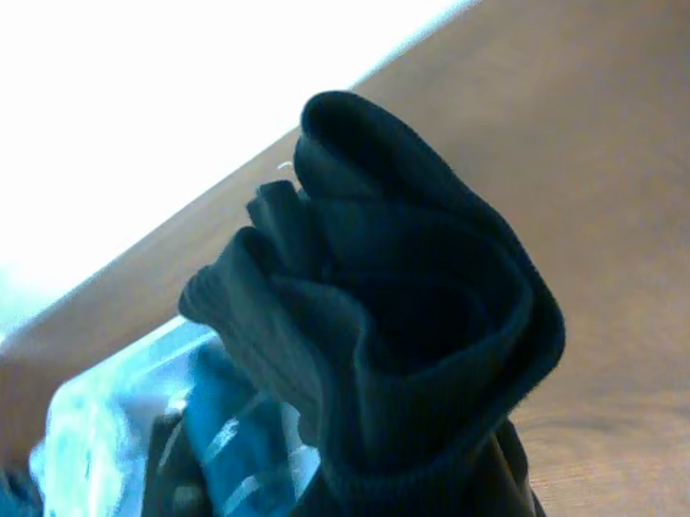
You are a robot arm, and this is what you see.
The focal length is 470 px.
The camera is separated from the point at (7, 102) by 53 centimeters.
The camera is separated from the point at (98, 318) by 85 centimeters.
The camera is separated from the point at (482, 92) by 43 centimeters.
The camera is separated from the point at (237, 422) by 44 centimeters.
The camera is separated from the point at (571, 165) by 36 centimeters.
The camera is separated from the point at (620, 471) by 30 centimeters.
